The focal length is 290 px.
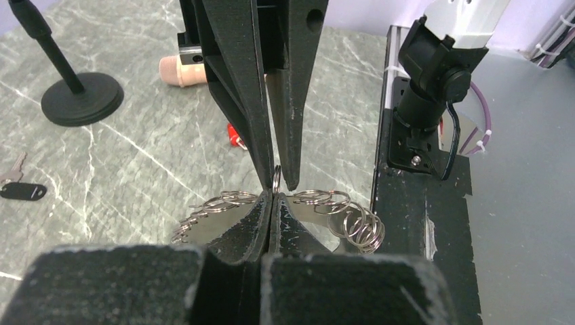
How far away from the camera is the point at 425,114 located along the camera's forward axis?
1.318 feet

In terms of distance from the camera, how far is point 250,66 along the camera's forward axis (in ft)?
0.41

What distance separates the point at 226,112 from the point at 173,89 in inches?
13.94

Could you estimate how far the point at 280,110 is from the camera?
0.464ft

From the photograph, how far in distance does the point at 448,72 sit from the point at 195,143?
0.33 meters

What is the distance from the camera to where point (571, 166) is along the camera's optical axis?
0.41 m

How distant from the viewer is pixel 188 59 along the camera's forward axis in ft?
0.56

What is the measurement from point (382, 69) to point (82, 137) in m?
0.50

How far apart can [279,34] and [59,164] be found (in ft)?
1.28

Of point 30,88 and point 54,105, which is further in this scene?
point 30,88

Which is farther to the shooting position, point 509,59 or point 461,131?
point 509,59

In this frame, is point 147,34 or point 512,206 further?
point 147,34

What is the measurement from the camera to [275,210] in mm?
114

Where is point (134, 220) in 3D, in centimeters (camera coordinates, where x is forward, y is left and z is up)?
(33.7, 17.7, -6.5)

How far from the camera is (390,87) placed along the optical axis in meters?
0.50

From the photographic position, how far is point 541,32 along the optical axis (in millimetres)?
562

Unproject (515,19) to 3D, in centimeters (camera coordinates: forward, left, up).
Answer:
(55.9, -44.2, 27.9)

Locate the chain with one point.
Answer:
(352, 220)
